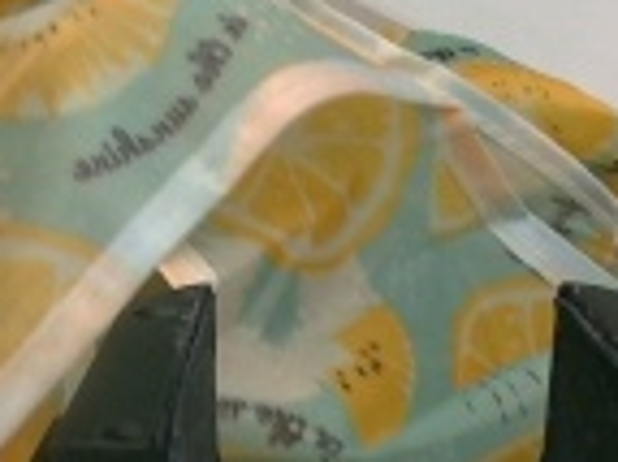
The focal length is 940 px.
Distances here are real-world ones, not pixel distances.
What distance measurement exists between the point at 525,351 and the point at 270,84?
6.6cm

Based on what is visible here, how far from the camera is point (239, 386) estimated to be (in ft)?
0.46

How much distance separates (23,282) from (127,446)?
2.17 inches

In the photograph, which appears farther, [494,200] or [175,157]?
[494,200]

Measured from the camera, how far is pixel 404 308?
161 millimetres

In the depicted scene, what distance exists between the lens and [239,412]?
0.14 metres

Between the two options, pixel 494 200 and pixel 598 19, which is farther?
pixel 598 19

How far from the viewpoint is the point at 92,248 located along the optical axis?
122 mm

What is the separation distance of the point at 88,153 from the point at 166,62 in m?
0.02

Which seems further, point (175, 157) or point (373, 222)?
point (373, 222)

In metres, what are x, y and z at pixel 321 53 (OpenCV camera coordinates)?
(0.002, -0.027, 0.150)

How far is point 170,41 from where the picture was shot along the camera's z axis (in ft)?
0.46

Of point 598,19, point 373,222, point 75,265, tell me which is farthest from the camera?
point 598,19

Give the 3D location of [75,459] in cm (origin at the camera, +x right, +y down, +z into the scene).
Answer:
(-1.8, 1.8, 7.2)

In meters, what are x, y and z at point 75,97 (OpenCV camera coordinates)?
(-0.032, -0.018, 0.132)

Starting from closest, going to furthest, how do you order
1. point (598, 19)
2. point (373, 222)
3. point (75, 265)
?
point (75, 265)
point (373, 222)
point (598, 19)

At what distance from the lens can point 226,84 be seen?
0.14 meters

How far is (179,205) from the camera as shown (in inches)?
4.90

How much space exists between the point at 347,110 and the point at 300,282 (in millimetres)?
29

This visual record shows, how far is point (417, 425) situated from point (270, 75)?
0.205 feet

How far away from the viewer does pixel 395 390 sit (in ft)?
0.52

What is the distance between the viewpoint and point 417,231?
16.3 centimetres

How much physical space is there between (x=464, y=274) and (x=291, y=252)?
3.2cm
